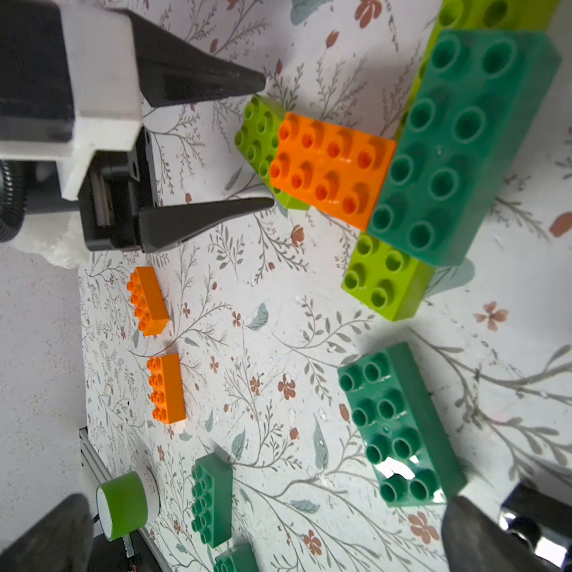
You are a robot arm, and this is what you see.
Which is nearer the right edge of the frame, the black brick at [558, 544] or the loose dark green brick at [398, 423]?
Options: the loose dark green brick | the black brick
the black brick
The black brick at [558, 544] would end up on which side, right or left, if the picture were turned through 360°?
Options: left | right
right
To spot the loose dark green brick at [398, 423] near the end of an edge-to-edge sweep of the photo, should the sweep begin at the right or left edge?
Options: left | right
left
